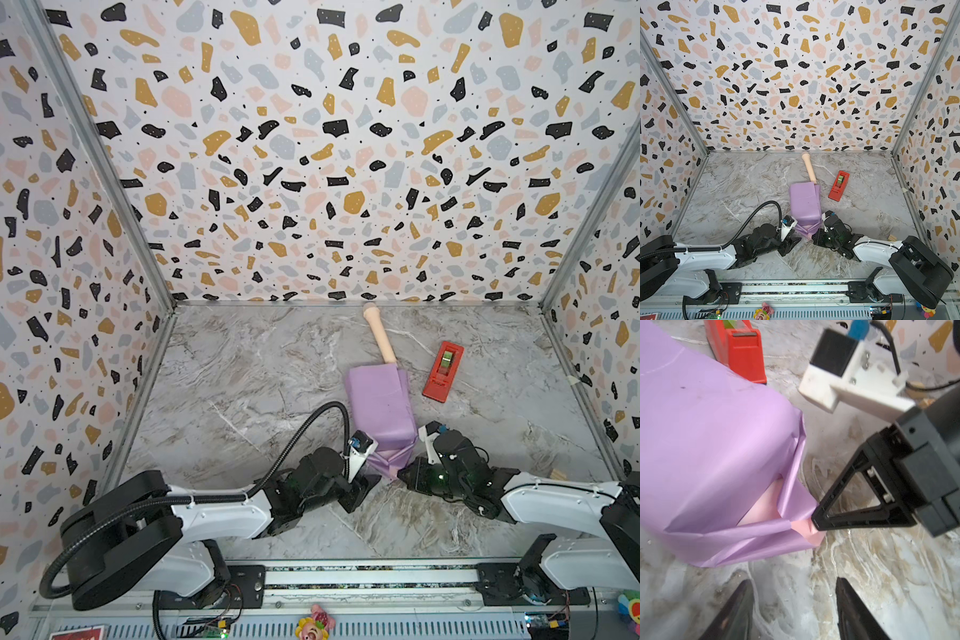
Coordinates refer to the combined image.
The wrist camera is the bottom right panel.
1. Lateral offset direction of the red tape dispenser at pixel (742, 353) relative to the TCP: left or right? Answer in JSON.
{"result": "left"}
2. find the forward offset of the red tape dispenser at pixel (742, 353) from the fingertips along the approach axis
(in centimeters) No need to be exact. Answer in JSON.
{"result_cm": 23}
